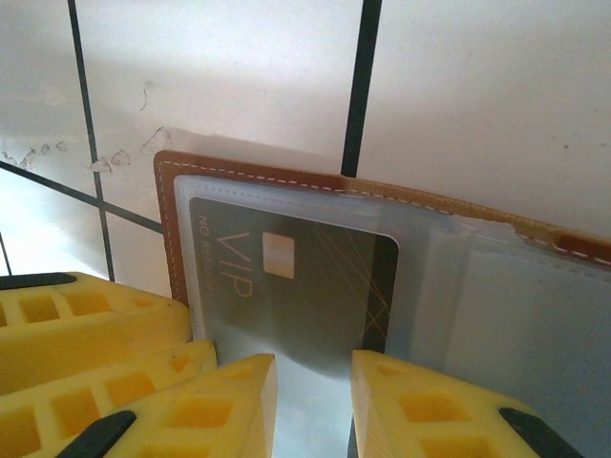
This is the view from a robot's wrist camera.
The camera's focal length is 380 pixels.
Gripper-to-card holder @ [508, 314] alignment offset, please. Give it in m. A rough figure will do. Before approaching the card holder @ [508, 314], the arm must first move 0.04 meters to the right and 0.03 meters up.
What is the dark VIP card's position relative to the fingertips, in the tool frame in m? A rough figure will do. The displacement from the fingertips to the dark VIP card in the end-effector frame is 0.00 meters to the left, 0.02 meters up and 0.01 meters forward.
